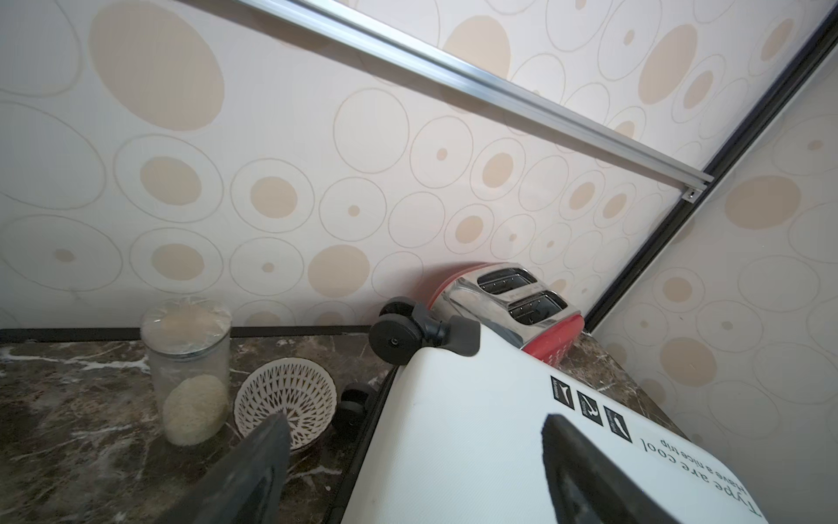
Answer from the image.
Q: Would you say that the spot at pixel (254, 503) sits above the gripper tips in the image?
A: No.
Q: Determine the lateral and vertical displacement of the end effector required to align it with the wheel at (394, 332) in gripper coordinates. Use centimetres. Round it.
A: You'd move 2 centimetres left and 11 centimetres down.
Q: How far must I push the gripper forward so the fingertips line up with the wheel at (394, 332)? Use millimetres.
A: About 173 millimetres along the axis.
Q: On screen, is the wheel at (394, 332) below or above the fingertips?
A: The wheel at (394, 332) appears above the fingertips in the image.
